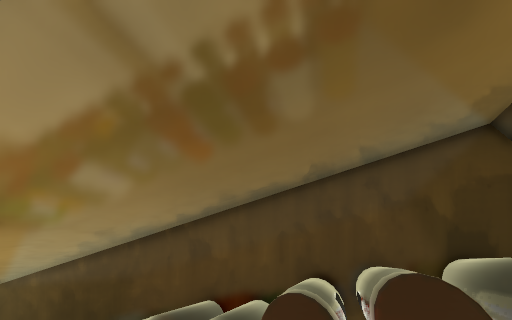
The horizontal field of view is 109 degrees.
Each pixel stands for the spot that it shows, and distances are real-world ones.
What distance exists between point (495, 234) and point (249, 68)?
0.235 m

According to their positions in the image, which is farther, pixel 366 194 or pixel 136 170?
pixel 366 194

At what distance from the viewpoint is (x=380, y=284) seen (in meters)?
0.092

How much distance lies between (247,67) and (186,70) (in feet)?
0.097

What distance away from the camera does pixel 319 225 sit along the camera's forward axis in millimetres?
203

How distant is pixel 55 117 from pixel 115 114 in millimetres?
28

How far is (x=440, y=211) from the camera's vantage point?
0.170m

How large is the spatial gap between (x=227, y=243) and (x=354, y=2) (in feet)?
0.801

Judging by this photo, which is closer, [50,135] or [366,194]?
[50,135]

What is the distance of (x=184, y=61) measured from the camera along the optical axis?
0.084 m

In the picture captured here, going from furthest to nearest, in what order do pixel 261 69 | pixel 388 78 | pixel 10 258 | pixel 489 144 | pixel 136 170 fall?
pixel 10 258 > pixel 489 144 > pixel 136 170 > pixel 388 78 > pixel 261 69

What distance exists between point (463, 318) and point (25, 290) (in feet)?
1.935

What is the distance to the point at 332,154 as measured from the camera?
0.181 metres

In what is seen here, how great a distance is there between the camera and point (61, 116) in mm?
96

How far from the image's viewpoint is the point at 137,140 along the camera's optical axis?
4.68 inches

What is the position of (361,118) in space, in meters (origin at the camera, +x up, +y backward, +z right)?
(0.032, -0.143, 0.082)

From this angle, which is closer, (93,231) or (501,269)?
(501,269)

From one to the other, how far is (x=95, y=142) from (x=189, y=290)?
7.97 inches

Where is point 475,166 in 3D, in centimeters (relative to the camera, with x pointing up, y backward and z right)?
(-0.6, -17.6, 21.0)

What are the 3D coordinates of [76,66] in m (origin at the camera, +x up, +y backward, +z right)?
(0.040, -0.078, -0.076)

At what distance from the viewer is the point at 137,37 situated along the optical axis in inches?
2.90

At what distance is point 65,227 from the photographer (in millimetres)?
207

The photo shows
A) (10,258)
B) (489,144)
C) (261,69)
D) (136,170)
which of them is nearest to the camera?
(261,69)
